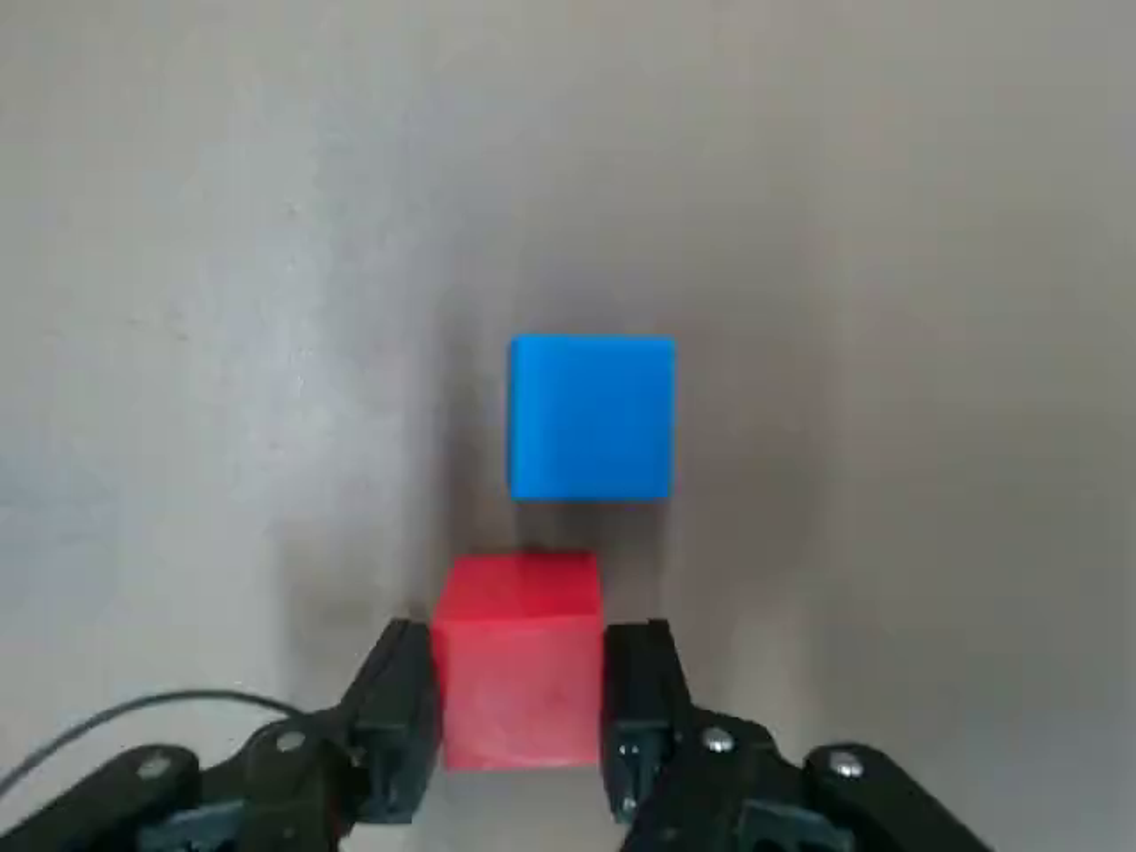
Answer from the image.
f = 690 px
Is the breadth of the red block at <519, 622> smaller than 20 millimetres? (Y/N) N
